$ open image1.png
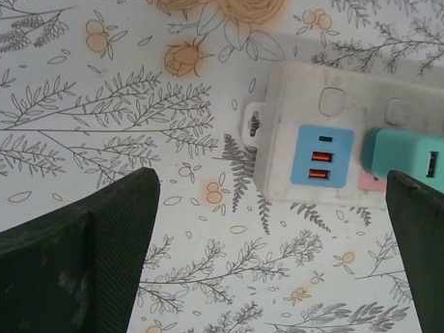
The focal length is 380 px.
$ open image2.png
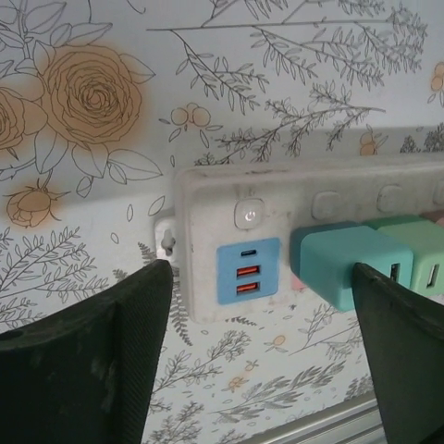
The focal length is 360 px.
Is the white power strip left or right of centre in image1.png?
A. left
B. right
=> B.
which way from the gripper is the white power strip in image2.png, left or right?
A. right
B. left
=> A.
